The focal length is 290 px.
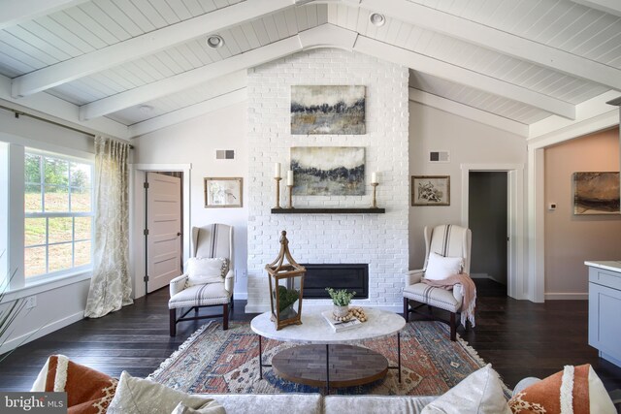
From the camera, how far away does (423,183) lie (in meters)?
4.30

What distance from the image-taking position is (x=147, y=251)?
15.0 feet

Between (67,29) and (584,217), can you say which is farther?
(584,217)

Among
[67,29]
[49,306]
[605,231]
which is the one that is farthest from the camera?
[605,231]

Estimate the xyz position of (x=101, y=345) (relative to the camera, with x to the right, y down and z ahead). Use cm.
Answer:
(-204, 135, 287)

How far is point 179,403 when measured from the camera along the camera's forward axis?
2.92 ft

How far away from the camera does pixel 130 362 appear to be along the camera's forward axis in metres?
2.55

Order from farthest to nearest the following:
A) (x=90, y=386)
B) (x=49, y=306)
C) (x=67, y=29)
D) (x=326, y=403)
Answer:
(x=49, y=306) > (x=67, y=29) > (x=326, y=403) > (x=90, y=386)

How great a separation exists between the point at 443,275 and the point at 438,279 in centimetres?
8

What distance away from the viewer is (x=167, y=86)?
3523 millimetres

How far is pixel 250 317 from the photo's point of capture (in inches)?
144

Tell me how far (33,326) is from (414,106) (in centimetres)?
530

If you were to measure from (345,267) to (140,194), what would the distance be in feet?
10.8

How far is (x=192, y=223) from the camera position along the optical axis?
438 centimetres

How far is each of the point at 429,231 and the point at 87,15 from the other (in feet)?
13.8

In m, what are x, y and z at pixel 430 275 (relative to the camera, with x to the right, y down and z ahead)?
(1.44, 0.83, 3.55)

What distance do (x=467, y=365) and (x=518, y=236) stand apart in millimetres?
2672

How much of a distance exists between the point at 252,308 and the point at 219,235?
41.7 inches

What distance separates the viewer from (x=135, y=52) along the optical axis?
109 inches

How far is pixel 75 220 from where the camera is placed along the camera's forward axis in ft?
11.9

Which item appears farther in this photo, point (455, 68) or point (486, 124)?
point (486, 124)

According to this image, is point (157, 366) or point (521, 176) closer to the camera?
point (157, 366)

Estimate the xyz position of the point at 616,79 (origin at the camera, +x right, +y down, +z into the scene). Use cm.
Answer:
(269, -113, 259)
